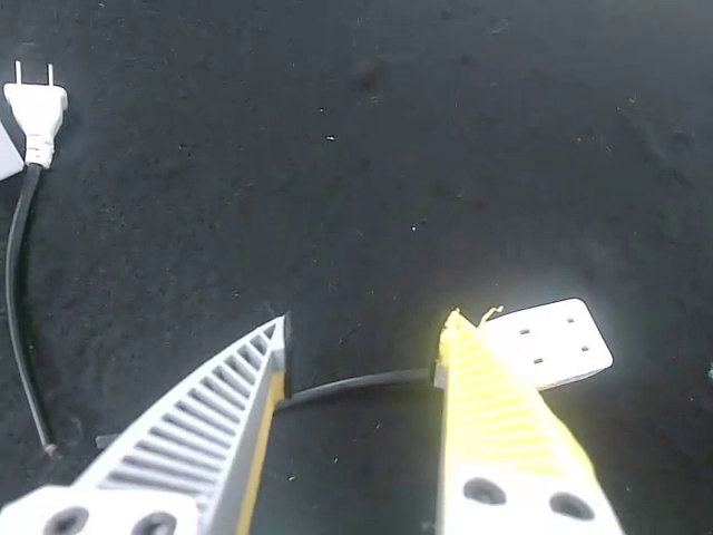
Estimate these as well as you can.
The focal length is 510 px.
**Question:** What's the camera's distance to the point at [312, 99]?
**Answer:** approximately 27.5 cm

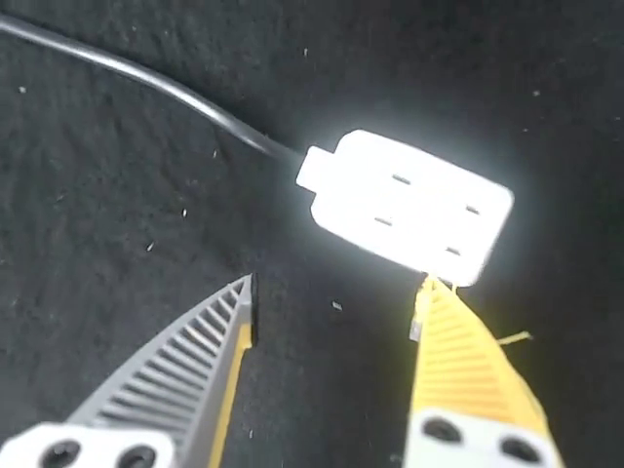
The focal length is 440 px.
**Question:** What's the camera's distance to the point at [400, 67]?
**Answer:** approximately 13.6 cm

